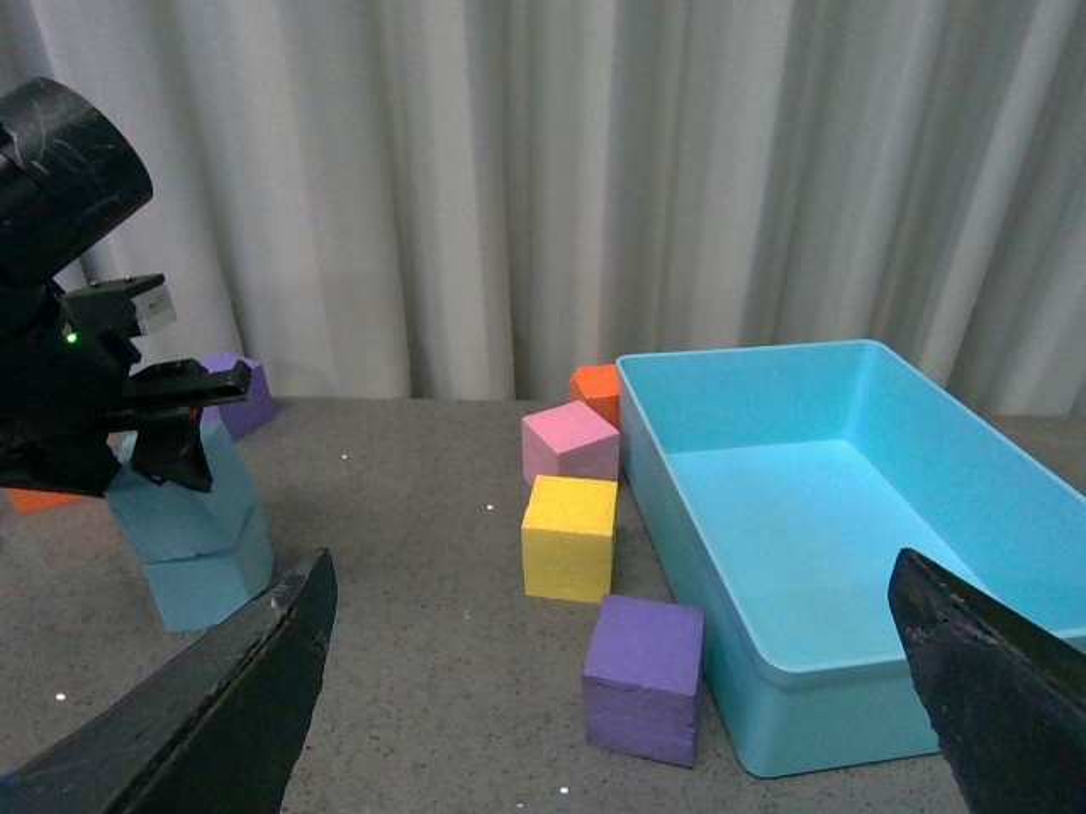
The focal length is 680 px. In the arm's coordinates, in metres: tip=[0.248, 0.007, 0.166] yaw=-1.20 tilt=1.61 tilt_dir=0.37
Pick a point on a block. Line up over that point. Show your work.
Block: pixel (642, 662)
Spot straight below the gripper: below the image
Error right in the image ≈ 0.039 m
Error up in the image ≈ 0.174 m
Image right, in the arm's axes = (cos(yaw), sin(yaw)) = (cos(-1.20), sin(-1.20)) = (0.362, -0.932)
Image up, in the arm's axes = (-sin(yaw), cos(yaw)) = (0.932, 0.362)
Move = error right · image right + error up · image up = 0.039 · (0.362, -0.932) + 0.174 · (0.932, 0.362) = (0.176, 0.027) m
New position = tip + move = (0.248, 0.007) + (0.176, 0.027) = (0.424, 0.034) m
Length of the move = √(0.176² + 0.027²) = 0.178 m
Lined up to begin with (within 0.02 m)? 0.178 ≥ 0.02, so no
